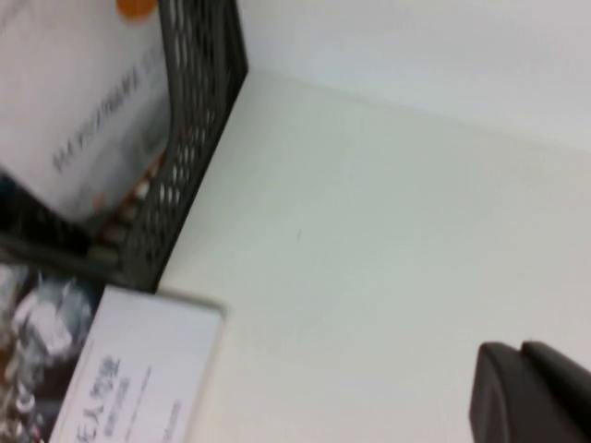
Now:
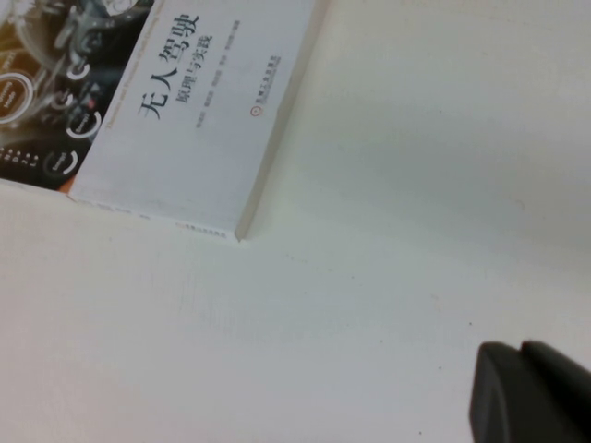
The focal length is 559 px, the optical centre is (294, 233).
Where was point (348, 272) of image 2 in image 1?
out of view
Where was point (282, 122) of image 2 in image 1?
out of view
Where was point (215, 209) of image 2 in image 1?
out of view
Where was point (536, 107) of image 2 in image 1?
out of view
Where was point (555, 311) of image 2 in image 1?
out of view
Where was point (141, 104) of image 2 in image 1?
[76, 435]
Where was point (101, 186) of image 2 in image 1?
out of view
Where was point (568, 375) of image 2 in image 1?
on the gripper
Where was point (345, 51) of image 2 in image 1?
[230, 394]
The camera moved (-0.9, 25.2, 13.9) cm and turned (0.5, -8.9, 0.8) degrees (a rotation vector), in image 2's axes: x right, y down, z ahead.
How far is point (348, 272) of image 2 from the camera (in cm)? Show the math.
Same point in image 1: out of view, so can't triangulate
Estimated depth ~ 29.1 cm
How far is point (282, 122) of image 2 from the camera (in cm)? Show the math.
Same point in image 1: out of view, so can't triangulate
Estimated depth ~ 32.9 cm
